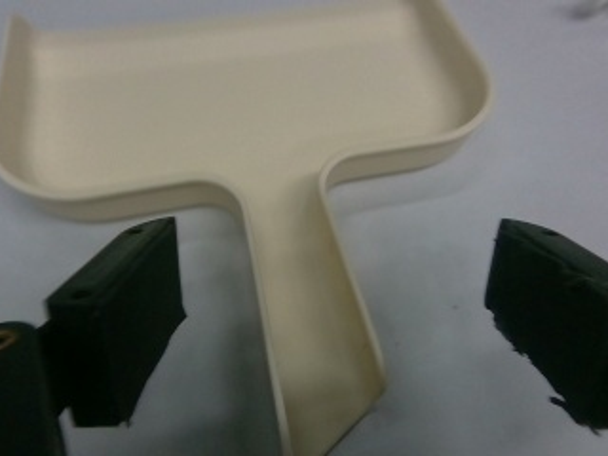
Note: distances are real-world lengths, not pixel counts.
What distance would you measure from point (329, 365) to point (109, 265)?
6.8 centimetres

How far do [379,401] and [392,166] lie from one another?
0.077 metres

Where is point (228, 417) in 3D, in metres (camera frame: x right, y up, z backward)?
(-0.020, -0.051, -0.110)

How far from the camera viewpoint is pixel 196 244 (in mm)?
134

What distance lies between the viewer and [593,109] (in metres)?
0.172

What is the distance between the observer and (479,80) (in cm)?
15.8

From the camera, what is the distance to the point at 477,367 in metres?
0.119

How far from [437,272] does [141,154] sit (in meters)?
0.111

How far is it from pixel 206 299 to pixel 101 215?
0.045m

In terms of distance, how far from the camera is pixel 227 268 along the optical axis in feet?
0.428

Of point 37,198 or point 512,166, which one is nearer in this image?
point 37,198

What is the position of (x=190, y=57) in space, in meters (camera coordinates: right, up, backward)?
(-0.048, 0.072, -0.174)

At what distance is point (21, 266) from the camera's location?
128 mm

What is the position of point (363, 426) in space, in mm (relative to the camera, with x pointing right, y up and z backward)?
(16, -53, -110)

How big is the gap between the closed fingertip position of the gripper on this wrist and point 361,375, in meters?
0.034

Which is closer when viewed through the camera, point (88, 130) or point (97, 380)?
point (97, 380)

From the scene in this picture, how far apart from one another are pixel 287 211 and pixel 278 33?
9.2 cm

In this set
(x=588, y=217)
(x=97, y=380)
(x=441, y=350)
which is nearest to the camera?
(x=97, y=380)

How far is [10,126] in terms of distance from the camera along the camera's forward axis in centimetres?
14.1

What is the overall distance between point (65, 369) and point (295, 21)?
172mm

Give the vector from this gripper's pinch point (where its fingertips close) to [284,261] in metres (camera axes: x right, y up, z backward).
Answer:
(-0.014, -0.003, -0.018)

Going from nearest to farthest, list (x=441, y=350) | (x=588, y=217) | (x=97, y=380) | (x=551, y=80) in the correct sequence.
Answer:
1. (x=97, y=380)
2. (x=441, y=350)
3. (x=588, y=217)
4. (x=551, y=80)

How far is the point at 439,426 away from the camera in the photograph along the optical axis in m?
0.111

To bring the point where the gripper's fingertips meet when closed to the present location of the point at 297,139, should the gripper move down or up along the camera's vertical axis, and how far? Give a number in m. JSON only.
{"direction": "up", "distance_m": 0.041}

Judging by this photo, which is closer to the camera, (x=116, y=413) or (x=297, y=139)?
(x=116, y=413)

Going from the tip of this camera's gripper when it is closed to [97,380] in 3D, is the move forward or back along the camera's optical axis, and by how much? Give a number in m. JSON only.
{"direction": "back", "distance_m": 0.049}

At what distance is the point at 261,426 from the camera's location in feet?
0.358
